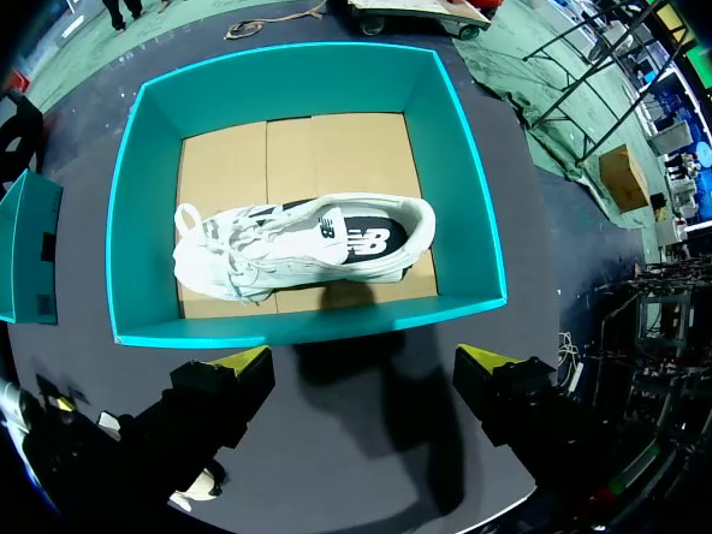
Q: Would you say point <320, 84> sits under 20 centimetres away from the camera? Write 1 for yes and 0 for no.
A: 0
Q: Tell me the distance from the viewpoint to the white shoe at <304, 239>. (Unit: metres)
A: The white shoe at <304, 239> is at a depth of 0.228 metres.
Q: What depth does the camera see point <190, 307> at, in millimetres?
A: Looking through the camera, point <190, 307> is about 288 millimetres away.
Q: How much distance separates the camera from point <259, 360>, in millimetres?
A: The depth of point <259, 360> is 96 millimetres.
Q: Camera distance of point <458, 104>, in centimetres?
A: The estimated depth of point <458, 104> from the camera is 21.3 centimetres.
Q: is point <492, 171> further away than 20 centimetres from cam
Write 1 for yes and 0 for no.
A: 1
